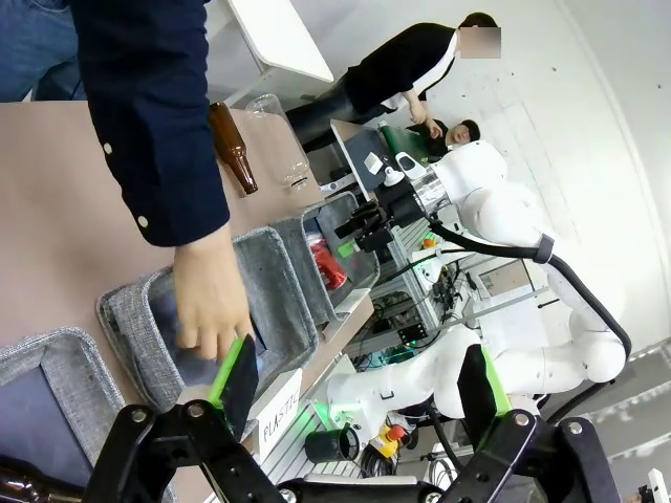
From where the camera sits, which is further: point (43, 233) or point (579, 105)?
point (579, 105)

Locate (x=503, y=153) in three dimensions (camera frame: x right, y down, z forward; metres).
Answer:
(1.565, -1.146, 3.346)

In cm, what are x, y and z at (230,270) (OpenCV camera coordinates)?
(-11.5, 0.0, 37.2)

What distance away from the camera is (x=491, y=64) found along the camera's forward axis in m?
3.126

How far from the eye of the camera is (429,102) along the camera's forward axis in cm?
347.5

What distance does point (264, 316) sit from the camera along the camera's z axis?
65.6cm

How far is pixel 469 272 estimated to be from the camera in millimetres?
3018

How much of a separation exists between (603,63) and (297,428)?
398.3 cm

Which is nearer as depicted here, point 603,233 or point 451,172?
point 451,172

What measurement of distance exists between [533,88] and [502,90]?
1.019ft

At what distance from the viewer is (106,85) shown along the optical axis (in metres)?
0.235

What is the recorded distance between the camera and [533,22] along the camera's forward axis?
282.5 centimetres

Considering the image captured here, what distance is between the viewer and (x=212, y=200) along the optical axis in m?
0.328

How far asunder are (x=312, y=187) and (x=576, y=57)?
345.5cm

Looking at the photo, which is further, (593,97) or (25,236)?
(593,97)

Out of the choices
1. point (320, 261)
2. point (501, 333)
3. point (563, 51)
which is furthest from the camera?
point (563, 51)

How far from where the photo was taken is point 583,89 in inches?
111.83

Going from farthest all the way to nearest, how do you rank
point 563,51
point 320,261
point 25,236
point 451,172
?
1. point 563,51
2. point 320,261
3. point 451,172
4. point 25,236

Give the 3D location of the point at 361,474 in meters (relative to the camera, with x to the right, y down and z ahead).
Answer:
(0.049, 0.557, 0.935)

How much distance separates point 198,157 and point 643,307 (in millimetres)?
4335

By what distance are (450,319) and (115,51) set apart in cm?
218.5

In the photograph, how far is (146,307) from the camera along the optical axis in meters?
0.358

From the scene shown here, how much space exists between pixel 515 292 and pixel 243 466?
2262 mm
